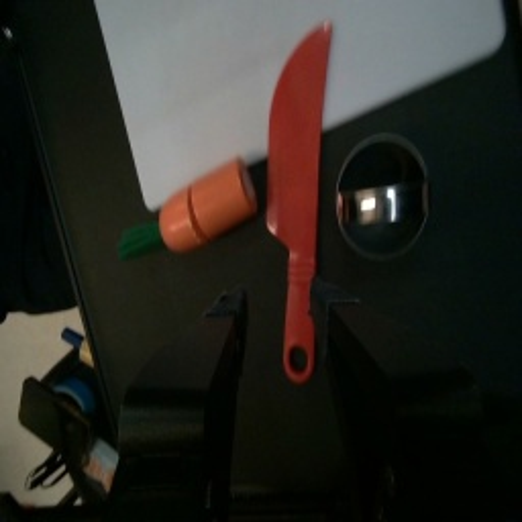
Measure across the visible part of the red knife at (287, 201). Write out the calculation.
Actual size ≈ 4.0 cm
Edges: (267, 200), (316, 203)
Size in the image = √((316 − 267)² + (203 − 200)²) = 49 px
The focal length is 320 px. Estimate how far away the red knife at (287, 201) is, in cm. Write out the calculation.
Distance from the camera = focal length × actual size / size in the image = 320 × 4.0 / 49 = 26.1 cm
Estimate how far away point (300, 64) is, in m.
0.25
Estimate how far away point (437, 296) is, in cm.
23.7
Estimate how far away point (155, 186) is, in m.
0.29
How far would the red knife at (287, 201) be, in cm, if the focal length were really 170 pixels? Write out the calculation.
Distance from the camera = focal length × actual size / size in the image = 170 × 4.0 / 49 = 13.9 cm
